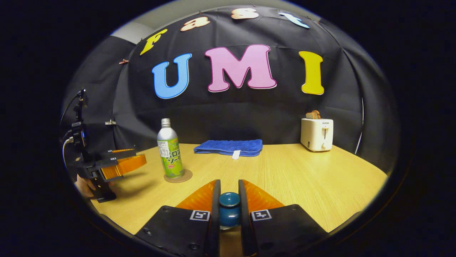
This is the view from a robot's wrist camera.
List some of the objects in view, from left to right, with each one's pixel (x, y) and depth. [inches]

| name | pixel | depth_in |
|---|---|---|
| blue letter U | [162, 90] | 23.5 |
| green aluminum bottle | [167, 142] | 10.7 |
| round brown coaster | [187, 174] | 12.7 |
| blue towel | [253, 148] | 22.0 |
| pink letter M | [254, 58] | 19.2 |
| yellow letter I | [312, 85] | 18.2 |
| white toaster | [316, 135] | 15.9 |

